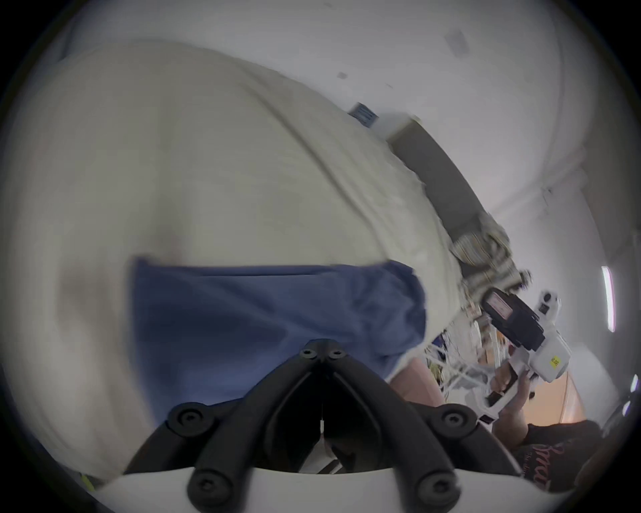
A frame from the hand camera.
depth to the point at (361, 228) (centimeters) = 36.6
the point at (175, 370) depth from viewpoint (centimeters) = 9.7
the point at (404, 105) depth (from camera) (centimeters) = 94.3
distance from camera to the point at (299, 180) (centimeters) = 29.9
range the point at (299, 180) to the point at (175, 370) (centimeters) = 30.1
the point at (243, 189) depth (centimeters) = 21.7
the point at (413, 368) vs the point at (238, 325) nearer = point at (238, 325)
